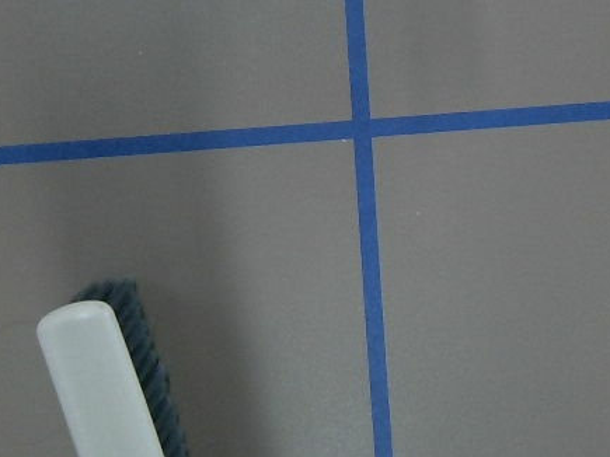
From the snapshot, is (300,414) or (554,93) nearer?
(554,93)

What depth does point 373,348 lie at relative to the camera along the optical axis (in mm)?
365

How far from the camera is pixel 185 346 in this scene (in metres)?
0.37

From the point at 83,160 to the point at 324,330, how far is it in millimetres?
162

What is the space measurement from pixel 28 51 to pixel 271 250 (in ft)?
0.56

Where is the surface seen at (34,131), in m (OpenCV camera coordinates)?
(-0.147, -0.053, 0.356)

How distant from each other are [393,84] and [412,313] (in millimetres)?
127

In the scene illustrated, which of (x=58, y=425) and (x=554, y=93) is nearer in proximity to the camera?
(x=554, y=93)

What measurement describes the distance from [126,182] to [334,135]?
11.7 centimetres

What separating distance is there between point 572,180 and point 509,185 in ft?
0.12

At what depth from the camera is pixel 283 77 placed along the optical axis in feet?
1.15

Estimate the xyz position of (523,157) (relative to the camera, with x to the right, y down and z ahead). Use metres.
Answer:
(0.120, -0.039, 0.352)

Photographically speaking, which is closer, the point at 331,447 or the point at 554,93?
the point at 554,93

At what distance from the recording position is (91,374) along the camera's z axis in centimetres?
31.5

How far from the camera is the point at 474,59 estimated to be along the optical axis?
346 millimetres

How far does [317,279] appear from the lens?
36.2cm

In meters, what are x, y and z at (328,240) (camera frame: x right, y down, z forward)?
(0.013, 0.007, 0.359)

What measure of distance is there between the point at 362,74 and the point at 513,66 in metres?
0.08

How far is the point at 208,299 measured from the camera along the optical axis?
1.194ft

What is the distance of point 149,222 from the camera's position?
1.181ft

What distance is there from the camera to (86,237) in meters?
0.36
